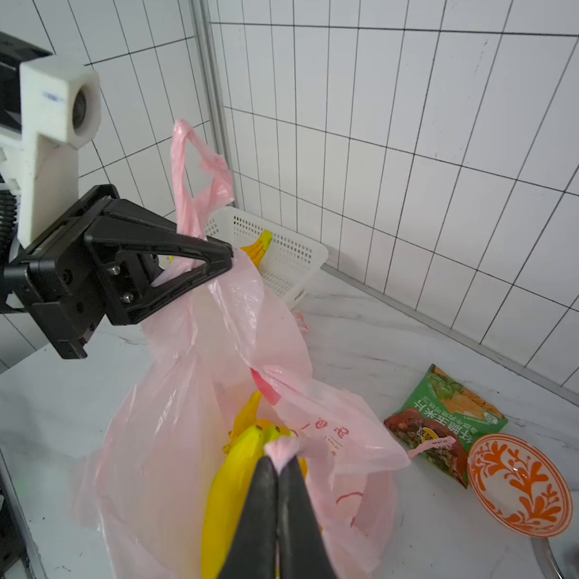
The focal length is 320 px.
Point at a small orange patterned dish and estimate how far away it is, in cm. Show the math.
Pixel: (519, 487)
Edge pixels: (491, 515), (547, 458)
Size in pixels = sqrt((547 - 491)**2 + (515 - 458)**2) = 80 px
Physical size ~ 10.5 cm
Depth = focal length * physical size / size in pixels = 320 * 10.5 / 80 = 42.0 cm
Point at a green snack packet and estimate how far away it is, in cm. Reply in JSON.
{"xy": [446, 420], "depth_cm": 50.1}
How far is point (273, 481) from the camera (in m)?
0.083
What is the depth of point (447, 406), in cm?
52.3
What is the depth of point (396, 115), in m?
0.549
